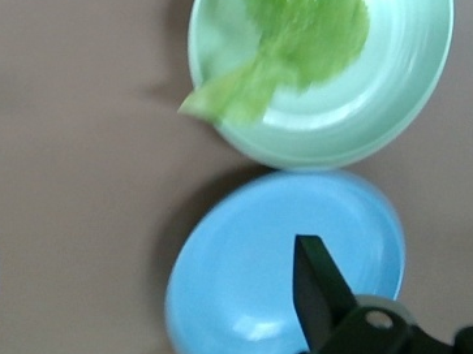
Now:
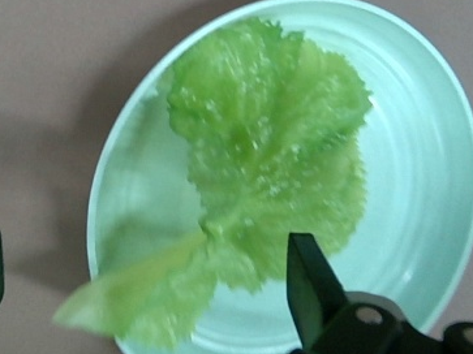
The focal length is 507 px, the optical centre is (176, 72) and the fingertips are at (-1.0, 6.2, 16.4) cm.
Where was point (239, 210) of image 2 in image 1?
[282, 39]
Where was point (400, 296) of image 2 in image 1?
[407, 82]
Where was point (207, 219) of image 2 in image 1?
[263, 47]
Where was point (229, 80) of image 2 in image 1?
out of view
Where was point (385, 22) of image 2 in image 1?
out of view
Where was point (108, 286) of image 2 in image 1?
[208, 89]
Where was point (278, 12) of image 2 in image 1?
out of view
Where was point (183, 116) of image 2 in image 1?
out of view
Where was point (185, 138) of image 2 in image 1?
out of view
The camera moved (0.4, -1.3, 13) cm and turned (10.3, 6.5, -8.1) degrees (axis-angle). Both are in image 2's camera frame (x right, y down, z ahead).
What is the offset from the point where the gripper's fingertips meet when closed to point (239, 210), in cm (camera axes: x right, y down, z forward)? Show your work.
In image 1: (282, 39)
Lens distortion: small
Without the rotation = (282, 39) rotated by (-10.3, -6.5, 8.1) degrees = (221, 141)
Disparity in y = 141 - 210 = -69 px
Pixels from centre = 141 - 72 = 69 px
Depth = (focal length * move down - pixels from centre * move ahead) / disparity = (507 * (-1.3) - 69 * 13) / (-69) = (-659.1 - 897) / (-69) = -1556.1 / (-69) = 22.6 cm
Right of the camera = (x - centre x) * depth / focal length = (239 - 176) * 22.6 / 507 = 2.8 cm
Down from the camera = (y - centre y) * depth / focal length = (210 - 72) * 22.6 / 507 = 6.2 cm
From the fingertips = (right, down, depth) - fingertips = (2.8, 6.2, 22.6) - (-1.0, 6.2, 16.4) = (3.8, 0.0, 6.2) cm
Between the fingers? no
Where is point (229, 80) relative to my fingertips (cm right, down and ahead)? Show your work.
In image 1: out of view, so can't triangulate
Estimated depth: about 21.6 cm
Right of the camera = (x - centre x) * depth / focal length = (229 - 176) * 21.6 / 507 = 2.3 cm
Down from the camera = (y - centre y) * depth / focal length = (80 - 72) * 21.6 / 507 = 0.3 cm
From the fingertips = (right, down, depth) - fingertips = (2.3, 0.3, 21.6) - (-1.0, 6.2, 16.4) = (3.3, -5.9, 5.2) cm
Between the fingers? no
